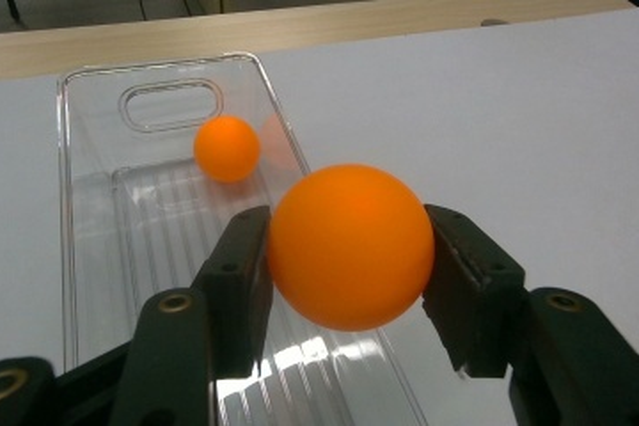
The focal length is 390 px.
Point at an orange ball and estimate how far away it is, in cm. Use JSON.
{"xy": [226, 141], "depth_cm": 22.5}
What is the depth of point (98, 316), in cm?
19.7
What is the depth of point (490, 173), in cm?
28.7
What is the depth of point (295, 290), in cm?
8.4
